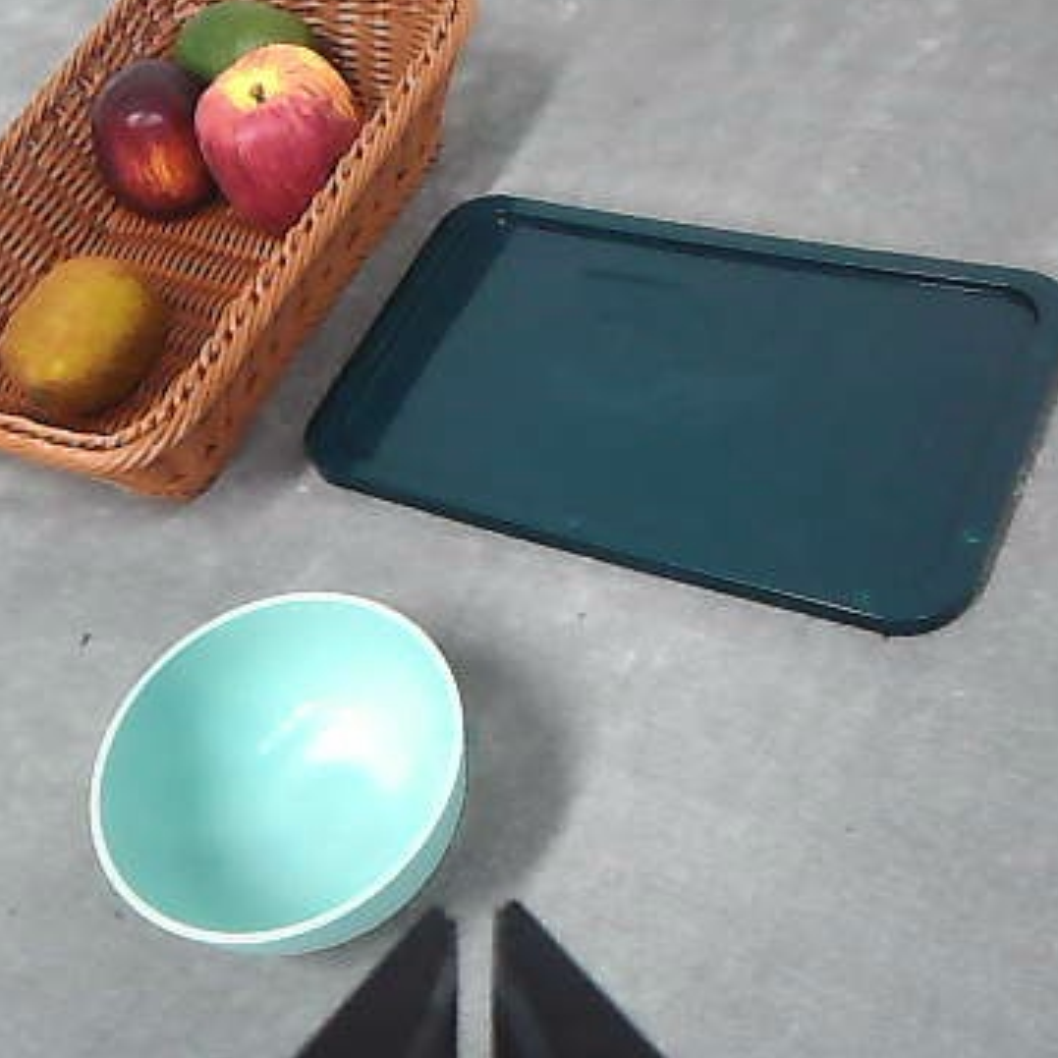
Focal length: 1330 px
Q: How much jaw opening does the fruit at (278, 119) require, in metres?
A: Around 0.067 m.
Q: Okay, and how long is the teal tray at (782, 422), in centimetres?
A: Around 26.7 cm.
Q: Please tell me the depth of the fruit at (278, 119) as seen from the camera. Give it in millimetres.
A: Around 554 mm.
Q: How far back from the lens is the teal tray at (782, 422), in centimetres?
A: Around 49.3 cm.
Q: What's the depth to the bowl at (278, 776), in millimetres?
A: Around 464 mm.
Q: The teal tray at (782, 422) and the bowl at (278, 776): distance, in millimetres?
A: Around 225 mm.
